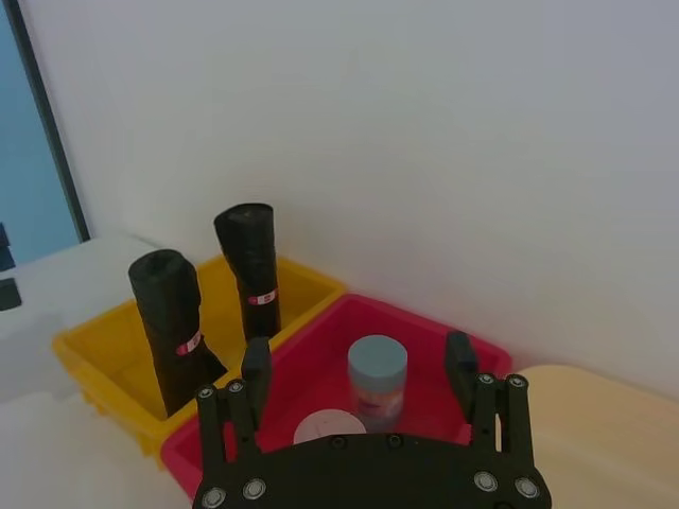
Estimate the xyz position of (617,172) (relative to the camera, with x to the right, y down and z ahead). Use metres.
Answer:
(0.185, -0.055, 0.277)

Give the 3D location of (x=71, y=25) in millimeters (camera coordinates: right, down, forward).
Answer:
(-376, -319, 575)

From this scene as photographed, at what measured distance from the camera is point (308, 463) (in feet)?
0.340

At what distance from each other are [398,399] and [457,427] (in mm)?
74

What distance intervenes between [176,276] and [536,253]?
0.283 meters

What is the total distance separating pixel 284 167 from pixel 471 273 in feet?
0.746

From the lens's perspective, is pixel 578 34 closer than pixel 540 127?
Yes

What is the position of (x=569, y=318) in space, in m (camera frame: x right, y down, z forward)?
(0.187, 0.053, 0.340)

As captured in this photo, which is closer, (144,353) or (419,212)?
(419,212)

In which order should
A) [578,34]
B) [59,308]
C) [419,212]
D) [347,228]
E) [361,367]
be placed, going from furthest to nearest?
[59,308] → [347,228] → [419,212] → [361,367] → [578,34]

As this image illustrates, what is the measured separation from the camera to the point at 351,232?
0.441 m

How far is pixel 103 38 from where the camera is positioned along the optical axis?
54.4 cm

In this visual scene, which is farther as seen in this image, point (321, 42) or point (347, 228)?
point (347, 228)

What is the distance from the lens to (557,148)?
0.962 feet

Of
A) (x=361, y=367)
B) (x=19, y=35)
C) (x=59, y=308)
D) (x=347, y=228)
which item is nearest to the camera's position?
(x=361, y=367)

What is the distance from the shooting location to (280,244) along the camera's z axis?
1.681ft

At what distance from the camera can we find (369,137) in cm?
38.2

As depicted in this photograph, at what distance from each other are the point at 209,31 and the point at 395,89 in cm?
22.7

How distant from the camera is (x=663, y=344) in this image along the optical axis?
0.303 meters

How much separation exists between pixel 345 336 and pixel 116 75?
46.8 centimetres

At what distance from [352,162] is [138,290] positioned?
0.725 feet

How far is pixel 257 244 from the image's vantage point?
0.394 meters

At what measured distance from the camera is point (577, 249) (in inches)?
12.31
